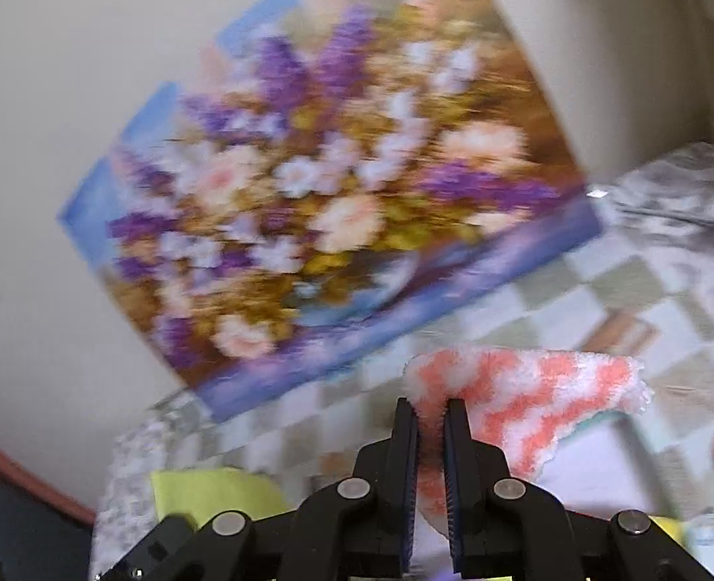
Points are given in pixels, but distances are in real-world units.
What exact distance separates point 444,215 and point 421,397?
0.31 m

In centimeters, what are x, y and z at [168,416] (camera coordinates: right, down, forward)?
(-35.7, 22.4, 66.7)

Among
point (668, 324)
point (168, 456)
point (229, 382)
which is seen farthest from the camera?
point (168, 456)

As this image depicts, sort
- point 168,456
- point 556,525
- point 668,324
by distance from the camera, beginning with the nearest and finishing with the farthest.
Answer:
point 556,525 → point 668,324 → point 168,456

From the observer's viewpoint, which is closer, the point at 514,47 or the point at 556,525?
the point at 556,525

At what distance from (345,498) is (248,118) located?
387 millimetres

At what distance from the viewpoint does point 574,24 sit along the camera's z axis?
1.085 ft

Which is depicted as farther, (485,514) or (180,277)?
(180,277)

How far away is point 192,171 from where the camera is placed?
41.0 cm

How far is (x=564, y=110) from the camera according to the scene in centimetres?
39.1

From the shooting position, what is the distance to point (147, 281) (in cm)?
48.3

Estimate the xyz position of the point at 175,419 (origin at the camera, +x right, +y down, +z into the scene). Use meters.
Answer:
(-0.341, 0.228, 0.667)

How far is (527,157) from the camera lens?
358 mm

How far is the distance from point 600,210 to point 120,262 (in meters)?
0.60

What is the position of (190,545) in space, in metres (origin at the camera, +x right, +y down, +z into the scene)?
(-0.035, 0.048, 0.063)

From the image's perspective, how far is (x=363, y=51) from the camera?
33.5 centimetres

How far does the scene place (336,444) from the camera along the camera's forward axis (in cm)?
42.3

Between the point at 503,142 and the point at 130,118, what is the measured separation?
16.31 inches

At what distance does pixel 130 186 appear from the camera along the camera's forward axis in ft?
1.40

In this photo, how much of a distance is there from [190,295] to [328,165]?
240 mm

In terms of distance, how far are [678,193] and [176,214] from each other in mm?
579

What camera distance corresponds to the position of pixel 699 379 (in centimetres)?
23.1

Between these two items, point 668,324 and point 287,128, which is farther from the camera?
point 287,128
